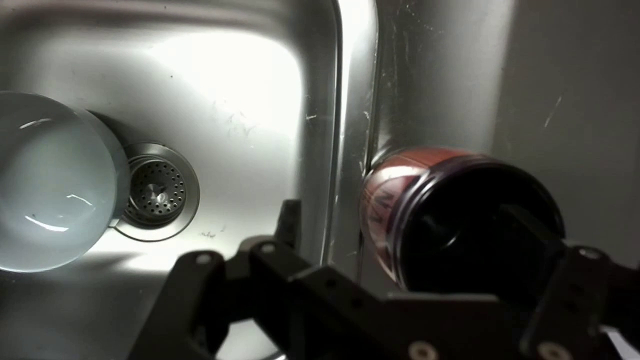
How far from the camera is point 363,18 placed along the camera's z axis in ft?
0.895

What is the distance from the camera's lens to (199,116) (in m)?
0.425

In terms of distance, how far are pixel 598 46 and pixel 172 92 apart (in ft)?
1.357

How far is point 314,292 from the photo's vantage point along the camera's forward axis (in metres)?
0.089

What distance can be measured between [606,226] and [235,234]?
1.227ft

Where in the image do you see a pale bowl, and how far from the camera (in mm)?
(50, 185), 427 mm

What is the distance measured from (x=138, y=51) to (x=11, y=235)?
0.249 meters

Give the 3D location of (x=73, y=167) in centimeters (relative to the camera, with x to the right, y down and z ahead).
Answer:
(-28.9, -1.5, 42.7)

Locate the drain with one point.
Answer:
(157, 192)

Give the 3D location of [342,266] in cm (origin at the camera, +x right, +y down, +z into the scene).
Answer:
(1.6, 7.0, 29.6)

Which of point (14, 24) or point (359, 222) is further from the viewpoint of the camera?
point (14, 24)

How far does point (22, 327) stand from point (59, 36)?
1.059 feet

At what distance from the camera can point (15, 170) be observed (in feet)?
1.380

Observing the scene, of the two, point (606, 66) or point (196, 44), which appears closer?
point (606, 66)

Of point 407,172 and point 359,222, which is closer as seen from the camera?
point 407,172

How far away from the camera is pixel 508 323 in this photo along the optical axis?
0.289ft

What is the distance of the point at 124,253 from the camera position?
0.442m

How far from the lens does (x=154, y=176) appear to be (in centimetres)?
43.4

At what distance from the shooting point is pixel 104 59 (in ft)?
1.349
